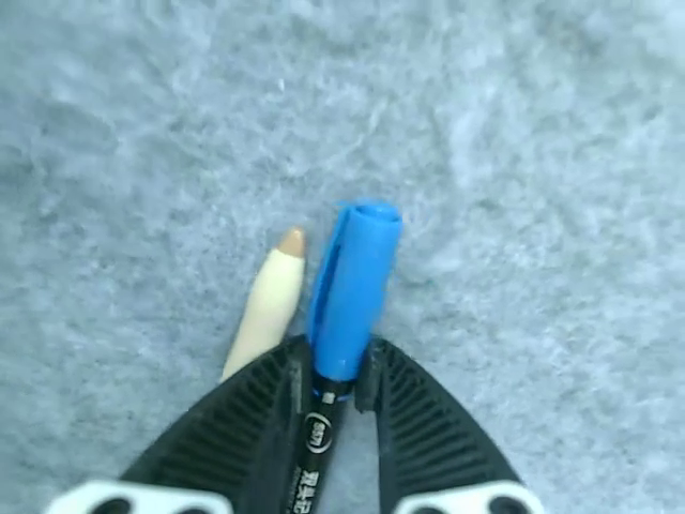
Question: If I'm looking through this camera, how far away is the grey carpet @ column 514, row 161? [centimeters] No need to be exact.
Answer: ~10 centimeters.

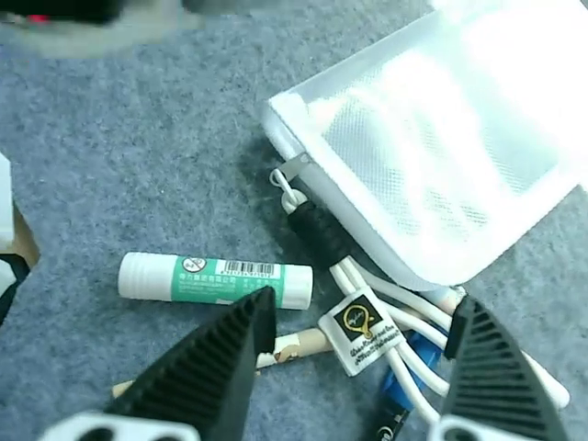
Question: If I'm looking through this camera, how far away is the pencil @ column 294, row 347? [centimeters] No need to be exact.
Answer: ~18 centimeters.

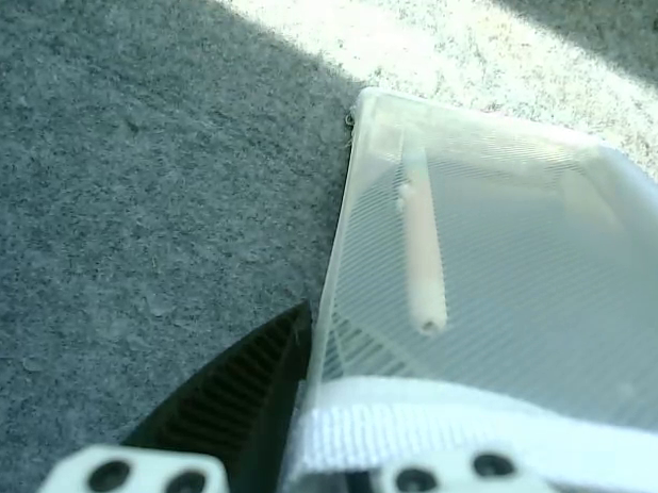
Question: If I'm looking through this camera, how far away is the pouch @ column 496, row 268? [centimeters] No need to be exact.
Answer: ~21 centimeters.

